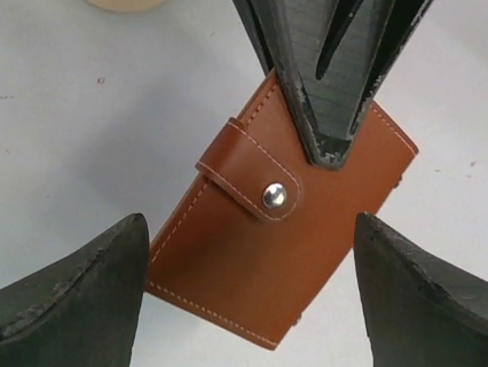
The approach-axis offset between the TCP and the small metal snap at column 275, row 194 is 0.9 inches.
The left/right displacement of the small metal snap at column 275, row 194 relative to the tool tip is 0.3 inches to the right.
The straight-line distance between the gripper tips and the card holder at column 251, row 246 is 1.3 inches.
